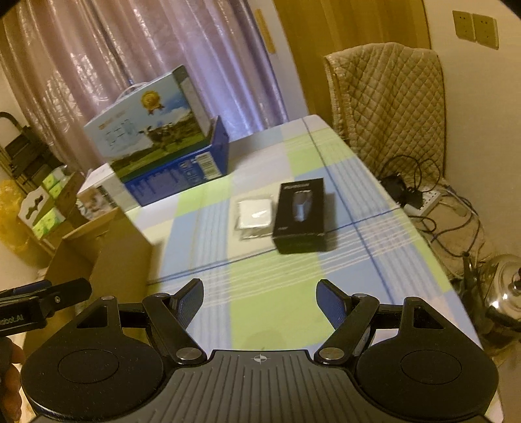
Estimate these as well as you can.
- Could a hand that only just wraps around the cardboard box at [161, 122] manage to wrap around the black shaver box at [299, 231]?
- Yes.
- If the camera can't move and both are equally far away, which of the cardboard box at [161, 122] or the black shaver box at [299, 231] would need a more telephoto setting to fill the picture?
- The black shaver box.
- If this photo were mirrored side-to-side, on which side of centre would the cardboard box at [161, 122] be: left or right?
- Right.
